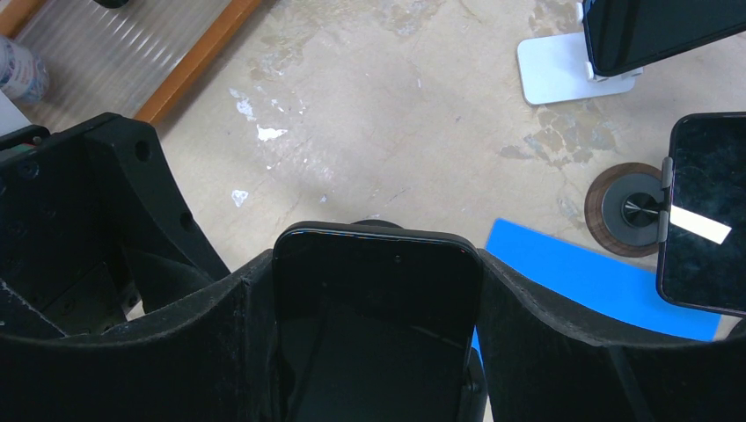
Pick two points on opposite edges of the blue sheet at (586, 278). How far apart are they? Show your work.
Actual size ≈ 23.1 cm
Endpoints: (487, 244), (717, 325)
Apparent size = sqrt((717 - 487)^2 + (325 - 244)^2) = 244 px
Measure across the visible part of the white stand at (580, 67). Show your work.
Actual size ≈ 6.6 cm
Endpoints: (575, 32), (585, 97)
Apparent size = sqrt((585 - 575)^2 + (97 - 32)^2) = 66 px
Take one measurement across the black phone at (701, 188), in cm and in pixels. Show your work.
Actual size ≈ 14.8 cm
Endpoints: (701, 114), (701, 309)
Apparent size = 309 - 114 = 195 px
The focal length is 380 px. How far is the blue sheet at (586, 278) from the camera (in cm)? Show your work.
Depth = focal length * actual size / apparent size = 380 * 23.1 / 244 = 36.0 cm
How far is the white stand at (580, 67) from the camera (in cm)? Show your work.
Depth = focal length * actual size / apparent size = 380 * 6.6 / 66 = 38.0 cm
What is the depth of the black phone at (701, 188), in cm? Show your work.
Depth = focal length * actual size / apparent size = 380 * 14.8 / 195 = 28.8 cm
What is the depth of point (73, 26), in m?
0.38
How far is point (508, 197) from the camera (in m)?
0.38
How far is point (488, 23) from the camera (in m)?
0.38
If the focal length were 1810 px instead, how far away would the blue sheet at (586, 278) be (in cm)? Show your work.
Depth = focal length * actual size / apparent size = 1810 * 23.1 / 244 = 171.4 cm
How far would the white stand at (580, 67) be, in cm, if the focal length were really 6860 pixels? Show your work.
Depth = focal length * actual size / apparent size = 6860 * 6.6 / 66 = 686.0 cm
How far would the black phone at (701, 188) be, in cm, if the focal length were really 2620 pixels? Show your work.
Depth = focal length * actual size / apparent size = 2620 * 14.8 / 195 = 198.9 cm
